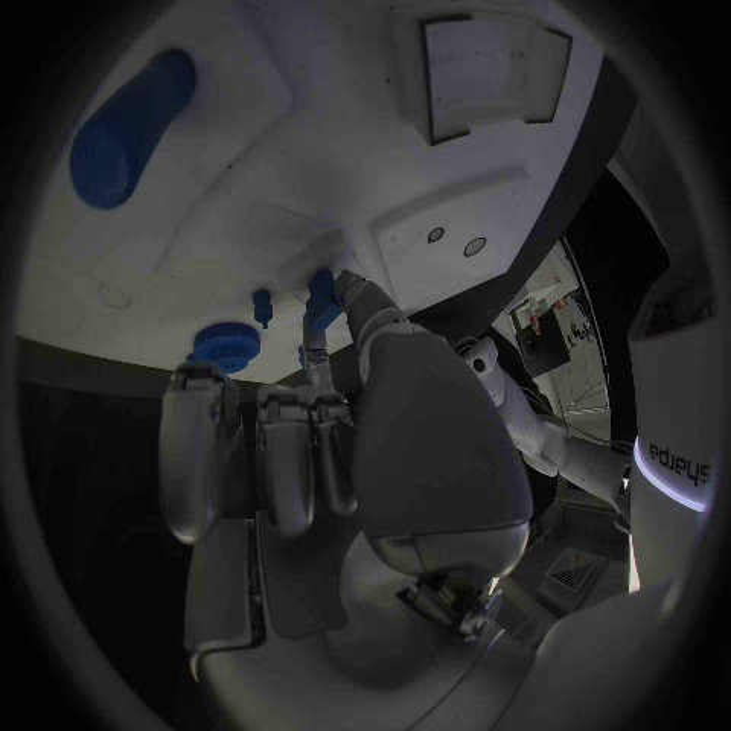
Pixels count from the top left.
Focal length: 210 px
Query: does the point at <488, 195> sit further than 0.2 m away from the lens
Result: No
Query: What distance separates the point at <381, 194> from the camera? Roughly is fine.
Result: 0.10 m
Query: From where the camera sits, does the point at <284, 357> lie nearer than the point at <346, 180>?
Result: No
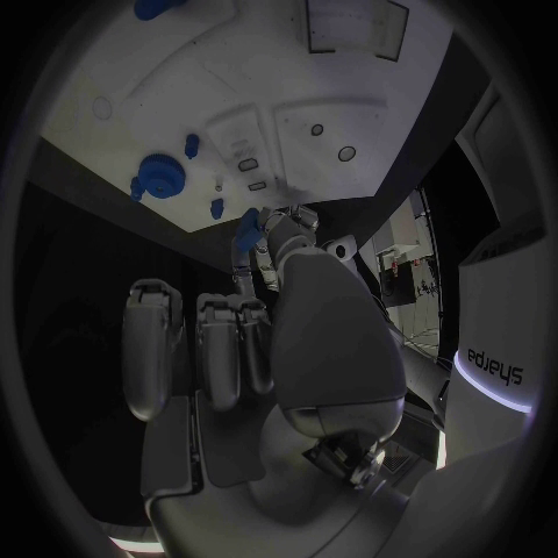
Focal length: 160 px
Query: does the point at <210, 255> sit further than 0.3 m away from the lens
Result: Yes
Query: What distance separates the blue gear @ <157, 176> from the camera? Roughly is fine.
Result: 0.14 m
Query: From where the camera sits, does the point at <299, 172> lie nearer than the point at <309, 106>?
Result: No
